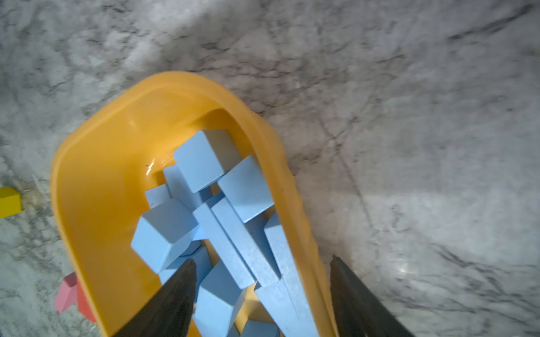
(1) How much farther forward along the tool axis is the blocks at column 210, row 210 than the fingertips in centimetres? Just the number.
Solution: 3.6
(2) Which way is the blocks at column 210, row 210, left or right of the gripper jaws?
Solution: left
